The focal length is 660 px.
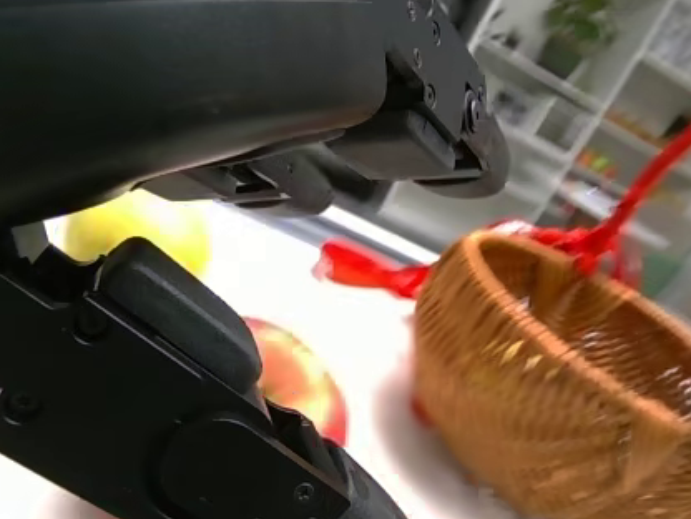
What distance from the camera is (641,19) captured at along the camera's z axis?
12.048ft

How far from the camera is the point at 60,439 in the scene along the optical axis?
0.276ft

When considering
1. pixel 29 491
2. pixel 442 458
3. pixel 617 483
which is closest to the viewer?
pixel 29 491

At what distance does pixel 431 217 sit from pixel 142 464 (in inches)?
122.60

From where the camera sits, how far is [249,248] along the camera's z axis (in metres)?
0.436

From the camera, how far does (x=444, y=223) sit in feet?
10.454

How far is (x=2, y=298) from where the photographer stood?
0.259 feet

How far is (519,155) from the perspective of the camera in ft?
12.832

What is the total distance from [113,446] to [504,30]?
13.230 feet

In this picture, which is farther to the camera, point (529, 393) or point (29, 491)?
point (529, 393)

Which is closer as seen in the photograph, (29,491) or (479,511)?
(29,491)

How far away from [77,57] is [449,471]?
288mm

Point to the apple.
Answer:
(281, 390)

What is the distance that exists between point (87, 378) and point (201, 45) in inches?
1.69

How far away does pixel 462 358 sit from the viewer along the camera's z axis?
0.901 ft

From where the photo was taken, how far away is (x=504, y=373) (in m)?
0.260

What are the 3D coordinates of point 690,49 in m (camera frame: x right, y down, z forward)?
(1.987, -1.214, 3.722)

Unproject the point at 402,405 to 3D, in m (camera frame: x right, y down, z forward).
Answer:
(0.031, 0.078, 0.350)
